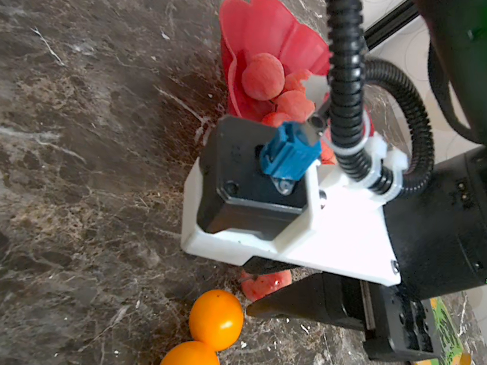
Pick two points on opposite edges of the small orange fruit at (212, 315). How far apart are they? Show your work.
Physical size ≈ 3.2 cm
Endpoints: (193, 304), (241, 332)
Size in pixels = sqrt((241 - 193)^2 + (332 - 304)^2) = 56 px
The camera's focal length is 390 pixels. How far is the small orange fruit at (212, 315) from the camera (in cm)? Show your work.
Distance from the camera = focal length * physical size / size in pixels = 390 * 3.2 / 56 = 22.3 cm
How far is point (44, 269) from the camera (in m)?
0.19
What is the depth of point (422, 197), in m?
0.17
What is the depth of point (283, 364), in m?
0.29
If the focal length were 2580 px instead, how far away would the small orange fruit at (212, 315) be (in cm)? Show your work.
Distance from the camera = focal length * physical size / size in pixels = 2580 * 3.2 / 56 = 147.4 cm
